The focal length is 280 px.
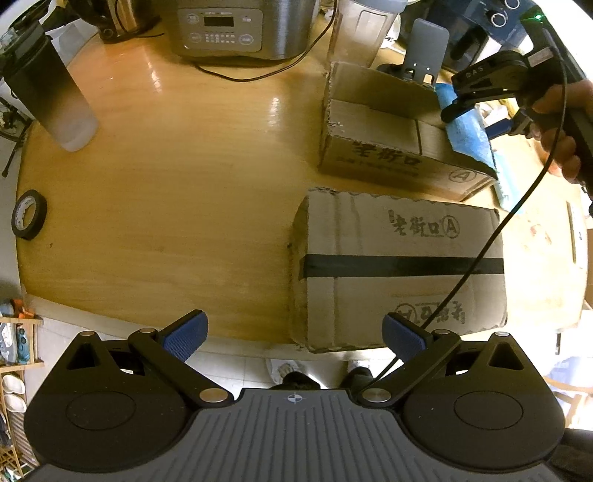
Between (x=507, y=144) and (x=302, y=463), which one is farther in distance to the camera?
(x=507, y=144)

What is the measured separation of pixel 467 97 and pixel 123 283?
0.42 meters

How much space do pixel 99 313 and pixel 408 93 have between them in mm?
490

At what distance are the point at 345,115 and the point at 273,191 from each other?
158 millimetres

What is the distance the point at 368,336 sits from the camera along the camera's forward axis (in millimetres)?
204

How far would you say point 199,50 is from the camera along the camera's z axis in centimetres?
29.6

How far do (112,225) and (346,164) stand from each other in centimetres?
28.9

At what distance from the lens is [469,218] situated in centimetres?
24.3

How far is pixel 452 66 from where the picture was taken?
0.41 meters

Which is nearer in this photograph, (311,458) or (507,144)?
(311,458)

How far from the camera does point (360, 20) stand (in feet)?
0.84

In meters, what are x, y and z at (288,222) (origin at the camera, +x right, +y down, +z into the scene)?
(-0.006, -0.033, 0.309)

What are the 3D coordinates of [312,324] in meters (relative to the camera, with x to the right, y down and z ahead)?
(0.014, 0.054, 0.200)

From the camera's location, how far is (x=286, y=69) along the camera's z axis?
14.32 inches

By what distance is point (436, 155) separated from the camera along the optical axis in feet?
1.16

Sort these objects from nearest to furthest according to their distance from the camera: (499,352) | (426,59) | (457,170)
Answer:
(499,352) → (457,170) → (426,59)

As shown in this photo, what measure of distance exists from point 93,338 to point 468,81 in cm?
32.2

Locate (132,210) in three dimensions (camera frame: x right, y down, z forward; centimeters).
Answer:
(-19.4, -5.0, 29.0)

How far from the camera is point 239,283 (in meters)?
0.29

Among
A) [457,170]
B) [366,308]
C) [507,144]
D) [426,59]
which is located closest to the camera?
[366,308]

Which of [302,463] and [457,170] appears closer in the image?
[302,463]

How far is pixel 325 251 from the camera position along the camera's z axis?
0.21 m

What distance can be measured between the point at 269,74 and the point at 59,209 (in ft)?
1.19
